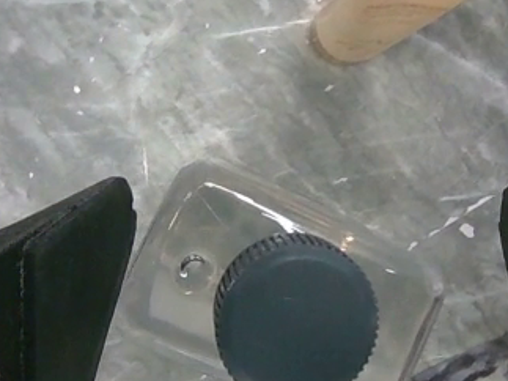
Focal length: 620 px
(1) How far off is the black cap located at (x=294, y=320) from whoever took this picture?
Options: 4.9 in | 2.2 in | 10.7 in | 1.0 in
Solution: 4.9 in
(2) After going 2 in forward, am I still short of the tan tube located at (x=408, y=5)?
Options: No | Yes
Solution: Yes
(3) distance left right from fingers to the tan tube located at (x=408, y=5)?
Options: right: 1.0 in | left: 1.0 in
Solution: right: 1.0 in
